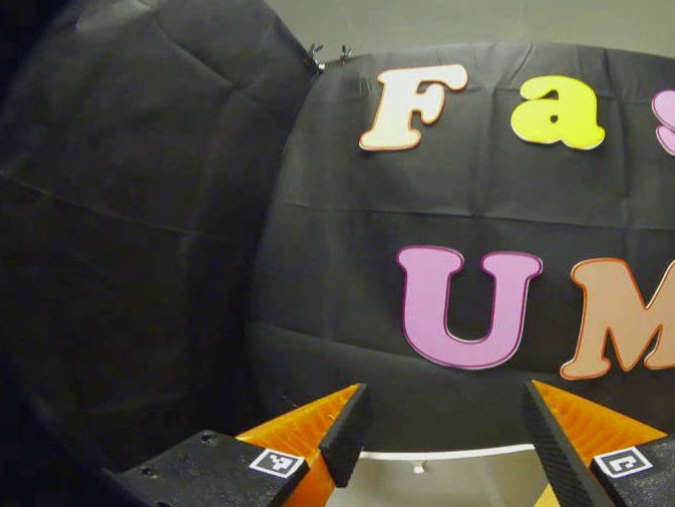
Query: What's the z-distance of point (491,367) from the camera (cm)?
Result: 58.0
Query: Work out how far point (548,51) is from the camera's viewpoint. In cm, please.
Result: 54.7
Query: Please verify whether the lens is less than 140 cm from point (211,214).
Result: Yes
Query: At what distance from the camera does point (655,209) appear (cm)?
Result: 39.4
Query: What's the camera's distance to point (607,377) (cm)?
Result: 44.0
